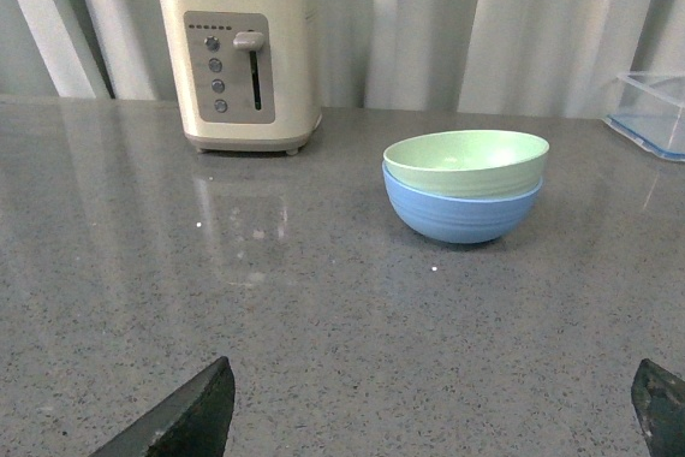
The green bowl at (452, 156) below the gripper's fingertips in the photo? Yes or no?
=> No.
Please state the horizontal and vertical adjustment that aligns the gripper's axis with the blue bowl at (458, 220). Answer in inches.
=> The gripper should go 2 in right and 3 in down.
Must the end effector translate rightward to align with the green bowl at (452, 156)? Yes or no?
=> Yes.
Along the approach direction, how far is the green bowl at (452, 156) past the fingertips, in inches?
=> About 15 in along the axis.
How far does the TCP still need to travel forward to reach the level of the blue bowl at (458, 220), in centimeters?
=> Still 26 cm.
